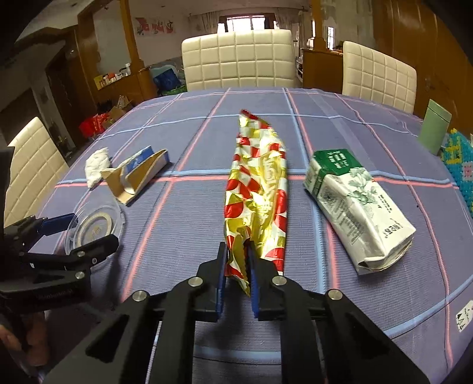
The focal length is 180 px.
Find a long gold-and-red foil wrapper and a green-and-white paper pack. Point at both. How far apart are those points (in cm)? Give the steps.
Long gold-and-red foil wrapper: pixel (257, 189), depth ≈ 16.1 cm
Green-and-white paper pack: pixel (355, 207), depth ≈ 10.4 cm
Offset in the image plane ≈ 6.3 cm
Depth offset = 16.1 − 10.4 = 5.7 cm
Total distance = √(offset in the image plane² + depth offset²) = √(6.3² + 5.7²) = 8.5 cm
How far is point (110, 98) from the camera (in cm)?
172.7
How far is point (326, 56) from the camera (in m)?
1.163
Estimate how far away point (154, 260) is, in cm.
13.5
